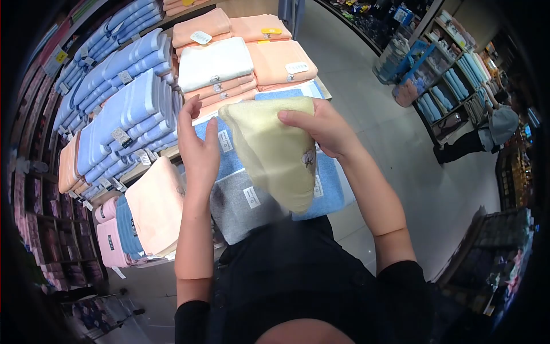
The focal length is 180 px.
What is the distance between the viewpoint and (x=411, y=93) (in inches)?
65.06

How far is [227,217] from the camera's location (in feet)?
1.32

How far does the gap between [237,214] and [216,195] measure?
7.1 cm

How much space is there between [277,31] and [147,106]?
18.20 inches

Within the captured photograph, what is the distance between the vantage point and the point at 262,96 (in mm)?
447

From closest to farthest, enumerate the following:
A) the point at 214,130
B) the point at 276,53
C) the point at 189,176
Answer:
the point at 189,176
the point at 214,130
the point at 276,53

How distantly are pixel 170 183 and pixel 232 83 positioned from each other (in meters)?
0.28

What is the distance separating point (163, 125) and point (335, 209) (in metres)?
0.48

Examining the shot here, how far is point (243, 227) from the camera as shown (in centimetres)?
39.9

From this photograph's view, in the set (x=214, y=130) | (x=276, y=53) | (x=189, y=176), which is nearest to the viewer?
(x=189, y=176)

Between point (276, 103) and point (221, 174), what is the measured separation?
267 mm

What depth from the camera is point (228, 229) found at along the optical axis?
39.6 centimetres

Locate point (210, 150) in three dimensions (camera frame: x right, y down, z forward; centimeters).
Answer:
(-9.1, -2.5, 22.4)

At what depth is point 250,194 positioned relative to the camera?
1.398 ft

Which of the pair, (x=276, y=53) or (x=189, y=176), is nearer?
(x=189, y=176)

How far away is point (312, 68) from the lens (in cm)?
45.6

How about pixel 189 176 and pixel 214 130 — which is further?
pixel 214 130

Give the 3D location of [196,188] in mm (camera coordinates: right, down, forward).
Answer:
(-113, 26, 223)

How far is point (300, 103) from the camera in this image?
0.702ft

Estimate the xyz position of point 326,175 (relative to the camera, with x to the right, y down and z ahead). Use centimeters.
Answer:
(12.0, 1.6, 43.1)

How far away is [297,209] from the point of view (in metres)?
0.28

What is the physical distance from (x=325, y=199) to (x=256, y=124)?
0.27 metres
